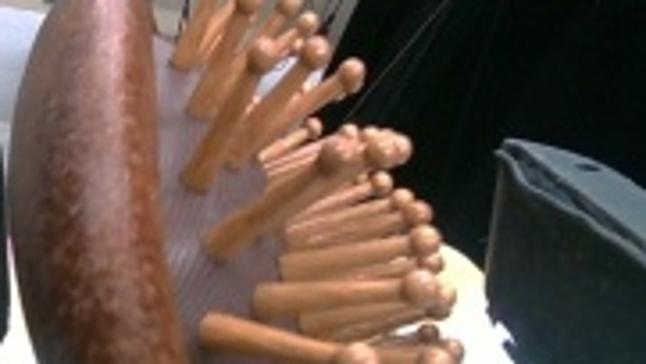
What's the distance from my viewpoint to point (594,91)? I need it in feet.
4.6ft
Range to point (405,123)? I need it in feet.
4.8ft
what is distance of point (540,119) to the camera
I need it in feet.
4.9ft
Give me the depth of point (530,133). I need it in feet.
4.9ft
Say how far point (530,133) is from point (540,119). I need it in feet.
0.1ft
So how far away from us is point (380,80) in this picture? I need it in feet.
4.7ft
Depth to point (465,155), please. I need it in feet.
5.2ft
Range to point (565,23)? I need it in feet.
4.8ft
